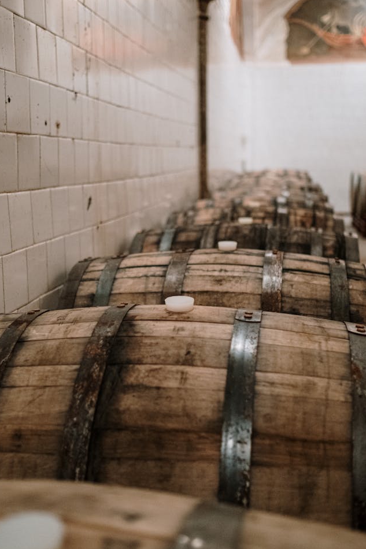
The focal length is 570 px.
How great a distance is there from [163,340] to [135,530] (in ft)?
2.82

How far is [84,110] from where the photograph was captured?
324 cm

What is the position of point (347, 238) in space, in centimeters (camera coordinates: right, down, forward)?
(103, -23, 357)

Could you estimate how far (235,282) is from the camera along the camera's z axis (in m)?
2.64

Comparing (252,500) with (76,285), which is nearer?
(252,500)

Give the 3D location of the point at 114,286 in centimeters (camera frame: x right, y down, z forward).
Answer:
(-33, 6, 274)

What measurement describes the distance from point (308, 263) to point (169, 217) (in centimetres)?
223

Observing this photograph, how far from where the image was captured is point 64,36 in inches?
114

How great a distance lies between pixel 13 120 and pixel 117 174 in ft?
4.91

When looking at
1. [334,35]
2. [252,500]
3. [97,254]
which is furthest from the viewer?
[334,35]

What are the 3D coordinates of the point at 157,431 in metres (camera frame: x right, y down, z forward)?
(-0.07, 0.41, 1.50)

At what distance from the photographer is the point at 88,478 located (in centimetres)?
148

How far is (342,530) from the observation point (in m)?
0.88

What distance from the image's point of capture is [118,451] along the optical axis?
1.49 metres

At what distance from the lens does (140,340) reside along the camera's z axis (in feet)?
5.60

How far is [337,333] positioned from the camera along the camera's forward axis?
5.83 feet

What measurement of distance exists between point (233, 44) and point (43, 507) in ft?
36.6

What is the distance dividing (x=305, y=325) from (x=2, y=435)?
0.95 metres

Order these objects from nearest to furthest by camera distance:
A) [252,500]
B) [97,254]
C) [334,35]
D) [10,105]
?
1. [252,500]
2. [10,105]
3. [97,254]
4. [334,35]

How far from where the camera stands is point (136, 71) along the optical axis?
4.22 meters

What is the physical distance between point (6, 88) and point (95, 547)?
2.03 metres

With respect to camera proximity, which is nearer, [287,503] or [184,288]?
[287,503]

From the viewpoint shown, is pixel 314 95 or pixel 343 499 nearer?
pixel 343 499
